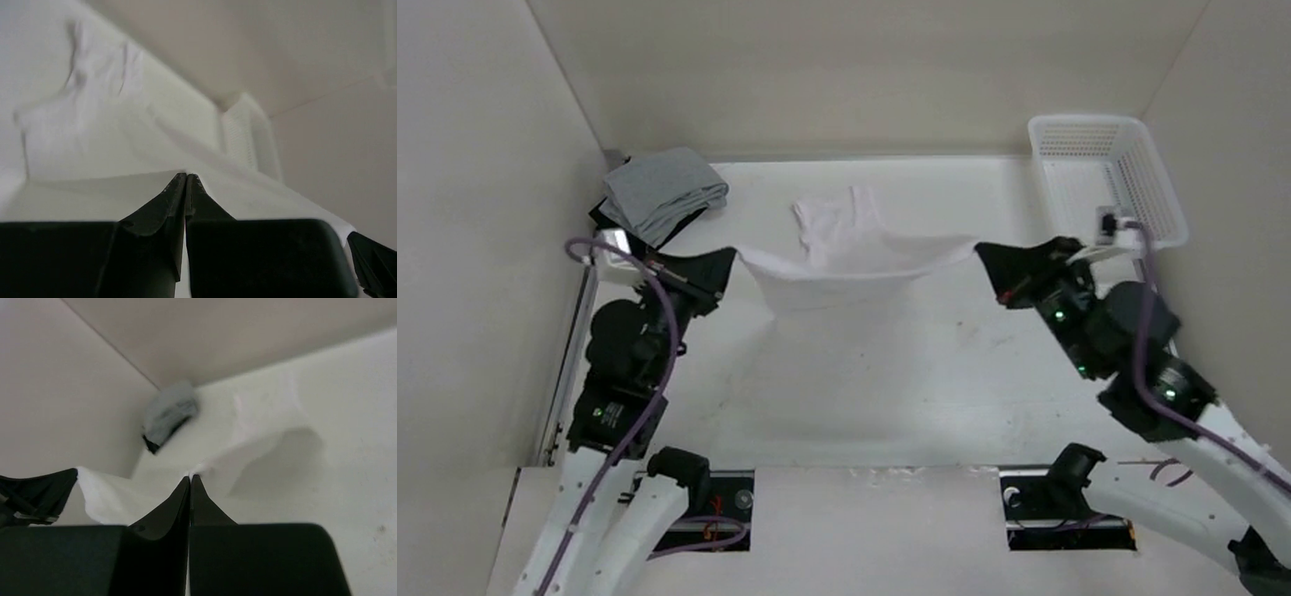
The distance from the basket at (248,133) to pixel (266,74) is 28.0 centimetres.
In camera coordinates, the basket at (248,133) has a depth of 101.1 centimetres.
Pixel (43,22) sits 45.6 centimetres from the camera.
The distance separating pixel (198,116) and pixel (300,67) is roughly 36.4 centimetres.
Pixel (300,67) is farther from the camera than pixel (193,21) by 16.6 centimetres.
From where the picture was taken, pixel (266,74) is about 79.5 centimetres away.
Between pixel (10,136) and pixel (198,116), the greater distance from the camera belongs to pixel (198,116).
Pixel (20,107) sits 37.2 centimetres from the camera.
